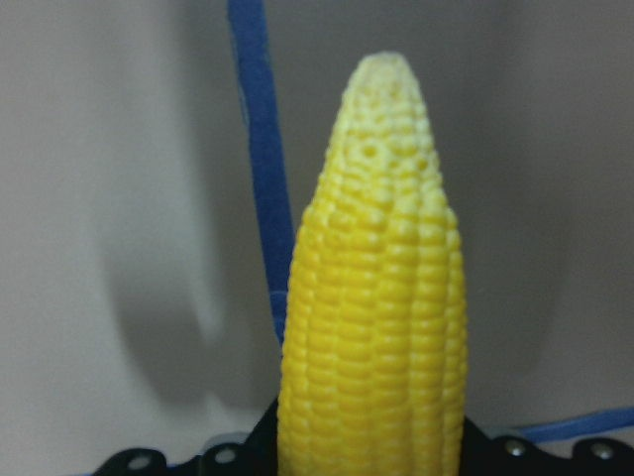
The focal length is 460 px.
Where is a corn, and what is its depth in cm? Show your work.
Position in the image: (374, 347)
Opposite edges: (292, 264), (462, 264)
Apparent size = 462 - 292 = 170 px
Real size ~ 3.8 cm
Distance = focal length * real size / apparent size = 460 * 3.8 / 170 = 10.3 cm
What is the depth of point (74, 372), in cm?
14.9
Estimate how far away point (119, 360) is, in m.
0.149
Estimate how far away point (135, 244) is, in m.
0.141
